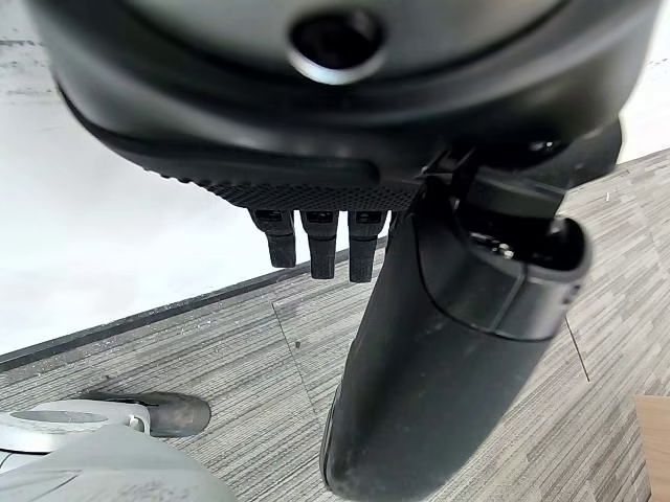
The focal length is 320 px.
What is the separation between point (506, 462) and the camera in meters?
0.81

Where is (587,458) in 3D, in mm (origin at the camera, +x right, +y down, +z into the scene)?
(757, 624, 1004)

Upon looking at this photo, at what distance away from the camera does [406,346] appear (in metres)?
0.07

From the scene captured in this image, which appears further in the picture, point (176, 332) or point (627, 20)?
point (176, 332)

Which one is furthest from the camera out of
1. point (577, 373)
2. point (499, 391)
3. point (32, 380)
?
point (577, 373)

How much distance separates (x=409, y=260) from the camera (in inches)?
2.45

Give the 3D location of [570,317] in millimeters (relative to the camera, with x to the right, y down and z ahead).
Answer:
(768, 191, 1110)

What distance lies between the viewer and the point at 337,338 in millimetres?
661

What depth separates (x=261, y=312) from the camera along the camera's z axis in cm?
59.9

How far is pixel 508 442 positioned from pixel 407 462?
952 mm

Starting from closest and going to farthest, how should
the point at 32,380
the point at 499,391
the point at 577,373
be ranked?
the point at 499,391 < the point at 32,380 < the point at 577,373

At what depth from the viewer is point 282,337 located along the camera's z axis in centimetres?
60.7

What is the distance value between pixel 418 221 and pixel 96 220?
0.23 meters

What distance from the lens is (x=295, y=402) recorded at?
1.960ft

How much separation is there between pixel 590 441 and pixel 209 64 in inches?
55.78

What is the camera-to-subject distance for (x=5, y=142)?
173 millimetres

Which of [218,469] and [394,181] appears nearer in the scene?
[394,181]

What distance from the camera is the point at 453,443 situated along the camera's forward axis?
2.81 inches

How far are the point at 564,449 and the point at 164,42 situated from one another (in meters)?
1.27

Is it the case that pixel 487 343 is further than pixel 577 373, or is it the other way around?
pixel 577 373

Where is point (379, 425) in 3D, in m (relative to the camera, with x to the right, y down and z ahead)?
(0.007, 0.038, 0.075)

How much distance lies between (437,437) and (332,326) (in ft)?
1.97
